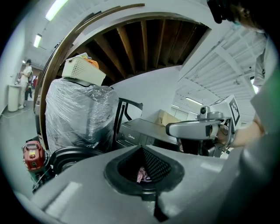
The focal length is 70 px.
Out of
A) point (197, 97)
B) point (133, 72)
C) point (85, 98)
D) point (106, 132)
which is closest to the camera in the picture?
point (85, 98)

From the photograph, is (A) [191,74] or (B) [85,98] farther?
(A) [191,74]

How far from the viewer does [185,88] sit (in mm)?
2374

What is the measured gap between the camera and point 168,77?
1.511 meters

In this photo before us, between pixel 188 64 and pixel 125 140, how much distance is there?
193.1 cm

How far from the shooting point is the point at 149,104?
1.575 metres

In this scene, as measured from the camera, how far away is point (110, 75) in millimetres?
1216

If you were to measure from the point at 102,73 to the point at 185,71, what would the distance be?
6.284 ft

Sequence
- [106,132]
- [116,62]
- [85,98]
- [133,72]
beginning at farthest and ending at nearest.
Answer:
[133,72] → [116,62] → [106,132] → [85,98]

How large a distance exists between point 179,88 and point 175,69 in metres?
1.364

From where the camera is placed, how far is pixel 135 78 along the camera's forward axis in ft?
4.871

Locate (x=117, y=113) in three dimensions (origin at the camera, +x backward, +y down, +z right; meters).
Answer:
(-1.071, 0.016, -0.382)

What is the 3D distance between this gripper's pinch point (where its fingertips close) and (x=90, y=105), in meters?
0.395

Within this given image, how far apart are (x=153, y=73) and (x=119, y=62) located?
2.771ft

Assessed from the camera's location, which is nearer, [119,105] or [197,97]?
[119,105]

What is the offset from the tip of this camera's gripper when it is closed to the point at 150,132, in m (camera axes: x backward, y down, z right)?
(-0.340, 0.089, 0.066)

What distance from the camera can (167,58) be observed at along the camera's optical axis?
1147 millimetres

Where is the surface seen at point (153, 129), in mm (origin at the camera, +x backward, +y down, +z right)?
(-538, 145, 110)

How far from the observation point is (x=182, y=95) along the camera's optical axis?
10.115 ft

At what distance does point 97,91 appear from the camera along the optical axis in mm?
359

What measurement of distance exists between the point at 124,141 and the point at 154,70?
65.79 inches

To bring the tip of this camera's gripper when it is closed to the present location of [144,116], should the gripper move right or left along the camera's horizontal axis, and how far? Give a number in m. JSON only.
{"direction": "right", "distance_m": 0.088}

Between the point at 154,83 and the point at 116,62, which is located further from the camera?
the point at 154,83

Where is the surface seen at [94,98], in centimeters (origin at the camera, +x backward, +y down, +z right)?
(-34.6, -8.4, -27.7)

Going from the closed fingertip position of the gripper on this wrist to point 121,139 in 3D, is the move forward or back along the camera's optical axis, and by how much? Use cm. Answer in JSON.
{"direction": "forward", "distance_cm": 32.9}

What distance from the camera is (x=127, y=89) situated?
1515 millimetres

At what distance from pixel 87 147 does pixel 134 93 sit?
1423mm
